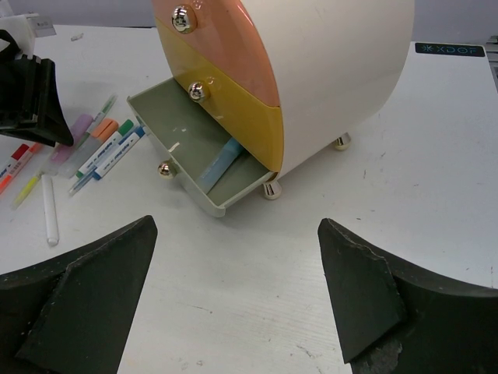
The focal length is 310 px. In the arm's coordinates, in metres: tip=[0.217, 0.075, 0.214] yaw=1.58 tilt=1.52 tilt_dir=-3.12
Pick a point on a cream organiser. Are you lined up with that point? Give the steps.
Cream organiser: at (342, 70)
Where the gripper would land if lowered straight down: (264, 323)
Offset right in the image: about 0.081 m
Offset up in the image: about 0.160 m
Image right, in the arm's axes = (cos(yaw), sin(yaw)) = (cos(1.58), sin(1.58)) = (-0.009, 1.000)
Image up, in the arm's axes = (-sin(yaw), cos(yaw)) = (-1.000, -0.009)
Move = offset right * image right + offset up * image up = 0.081 * (-0.009, 1.000) + 0.160 * (-1.000, -0.009) = (-0.161, 0.080) m
Target = tip + move = (0.217, 0.075) + (-0.161, 0.080) = (0.056, 0.155) m
Length of the move = sqrt((-0.161)^2 + 0.080^2) = 0.180 m
Lined up (within 0.02 m)? 0.180 >= 0.02, so no
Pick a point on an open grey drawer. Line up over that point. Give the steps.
Open grey drawer: at (167, 125)
Where the gripper would land if lowered straight down: (264, 323)
Offset right in the image: about -0.121 m
Offset up in the image: about 0.236 m
Image right, in the arm's axes = (cos(yaw), sin(yaw)) = (cos(1.58), sin(1.58)) = (-0.009, 1.000)
Image up, in the arm's axes = (-sin(yaw), cos(yaw)) = (-1.000, -0.009)
Move = offset right * image right + offset up * image up = -0.121 * (-0.009, 1.000) + 0.236 * (-1.000, -0.009) = (-0.235, -0.123) m
Target = tip + move = (0.217, 0.075) + (-0.235, -0.123) = (-0.018, -0.048) m
Length of the move = sqrt((-0.235)^2 + (-0.123)^2) = 0.265 m
Lined up to begin with (within 0.02 m)? 0.265 >= 0.02, so no
